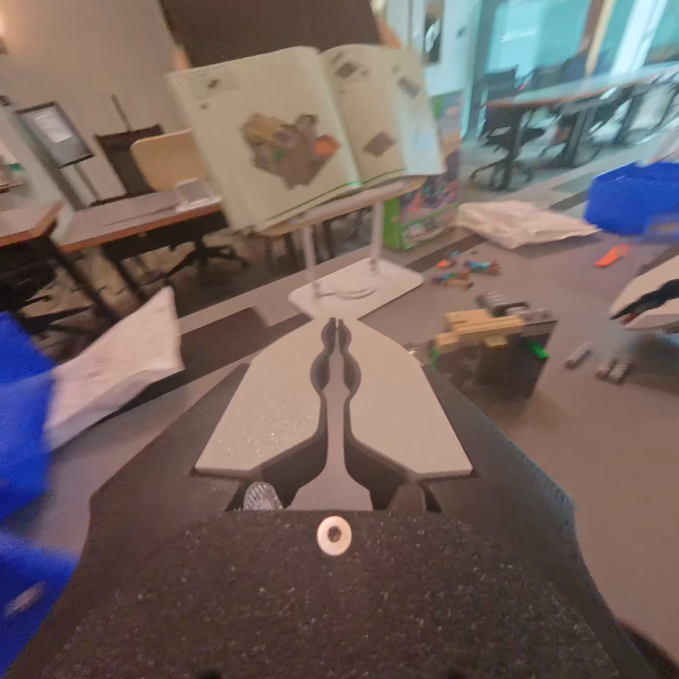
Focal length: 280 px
Prompt: Range to point <505, 312>?
Response: Around 12.1 in.

Prompt: Estimate the camera's range to point <671, 578>.
Response: It's about 7.9 in away.

Prompt: Roughly how far is point <239, 83> from point <671, 578> in the actual scene?
Response: It's about 23.9 in.

Prompt: What's the additional depth of point <541, 13> compared with point <414, 377>?
Response: 165.8 in behind.

